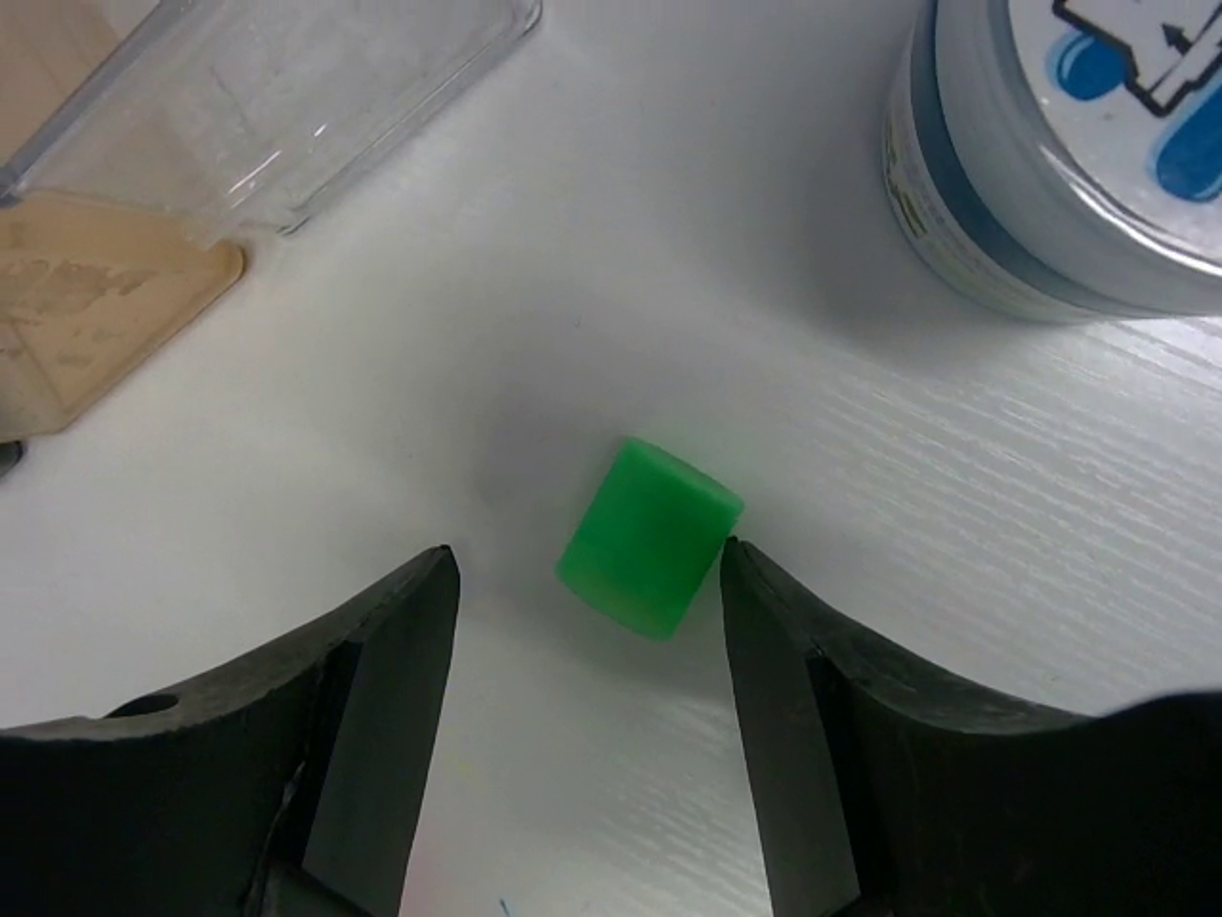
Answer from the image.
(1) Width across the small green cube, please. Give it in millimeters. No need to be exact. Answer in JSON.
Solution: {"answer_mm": 27}
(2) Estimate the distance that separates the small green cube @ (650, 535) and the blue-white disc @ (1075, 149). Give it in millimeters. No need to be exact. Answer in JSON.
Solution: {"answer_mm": 98}
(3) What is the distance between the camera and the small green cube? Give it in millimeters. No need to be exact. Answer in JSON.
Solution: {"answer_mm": 148}
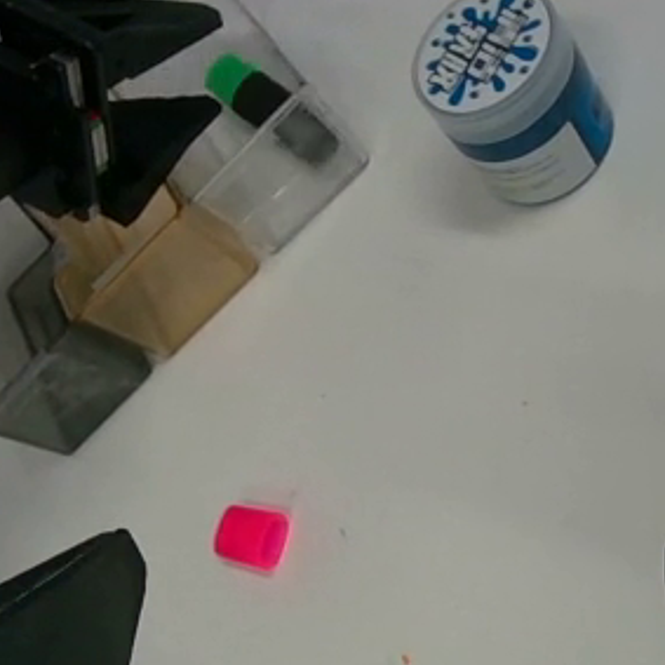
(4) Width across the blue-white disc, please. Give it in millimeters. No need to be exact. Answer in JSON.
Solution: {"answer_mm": 62}
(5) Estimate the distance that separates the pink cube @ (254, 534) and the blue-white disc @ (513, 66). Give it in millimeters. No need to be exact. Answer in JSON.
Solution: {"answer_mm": 227}
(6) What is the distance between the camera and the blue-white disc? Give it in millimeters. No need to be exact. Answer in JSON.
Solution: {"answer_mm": 358}
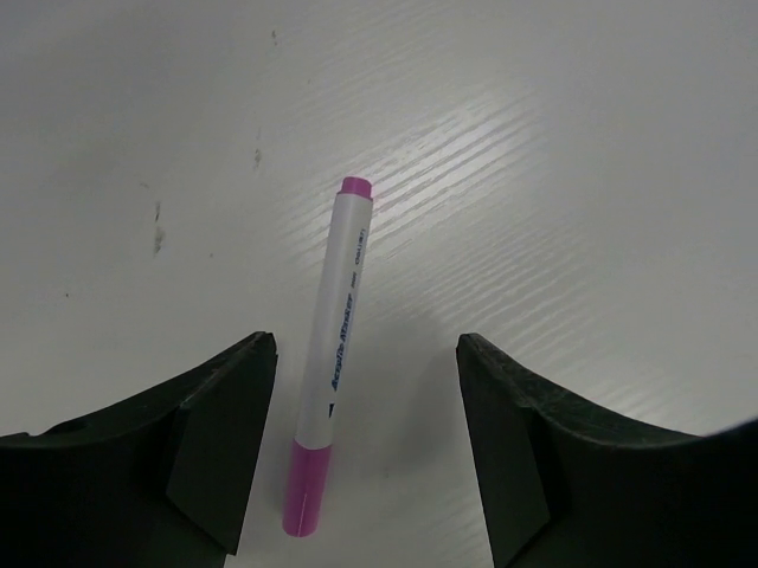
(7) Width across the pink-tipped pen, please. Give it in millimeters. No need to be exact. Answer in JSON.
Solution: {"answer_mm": 13}
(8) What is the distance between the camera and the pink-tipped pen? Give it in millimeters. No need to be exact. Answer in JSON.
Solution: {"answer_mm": 157}
